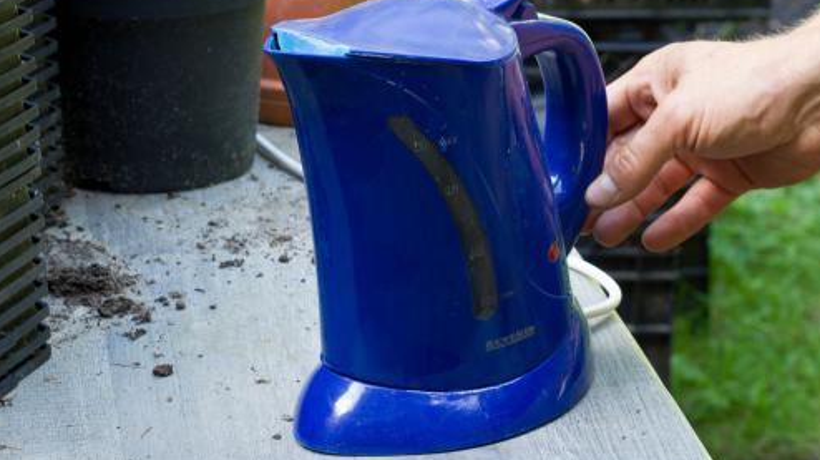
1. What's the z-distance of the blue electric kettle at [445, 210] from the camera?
108.0 centimeters
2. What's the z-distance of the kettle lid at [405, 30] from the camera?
105.9 centimeters
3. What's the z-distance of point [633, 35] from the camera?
189.4 centimeters
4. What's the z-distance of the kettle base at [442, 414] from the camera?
111.4 centimeters
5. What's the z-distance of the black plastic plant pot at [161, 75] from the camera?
140.5 centimeters
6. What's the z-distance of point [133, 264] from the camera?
132.7 centimeters
